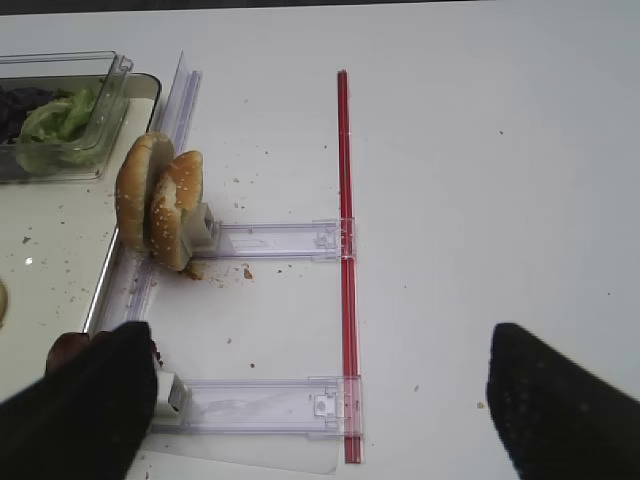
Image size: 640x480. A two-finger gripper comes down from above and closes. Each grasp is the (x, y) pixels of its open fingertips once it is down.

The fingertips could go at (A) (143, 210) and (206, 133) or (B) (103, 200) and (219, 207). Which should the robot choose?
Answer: B

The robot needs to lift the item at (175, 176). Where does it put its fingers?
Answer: [[112, 182], [224, 196]]

